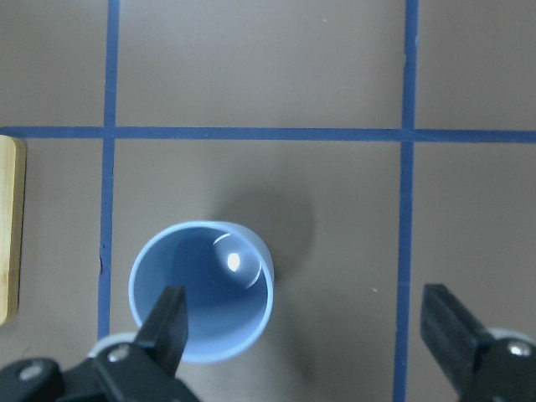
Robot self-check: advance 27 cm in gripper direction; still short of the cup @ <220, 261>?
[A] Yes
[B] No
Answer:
B
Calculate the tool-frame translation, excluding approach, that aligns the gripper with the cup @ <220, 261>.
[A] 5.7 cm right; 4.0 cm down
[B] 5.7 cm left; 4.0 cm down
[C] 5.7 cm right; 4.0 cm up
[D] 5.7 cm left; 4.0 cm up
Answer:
B
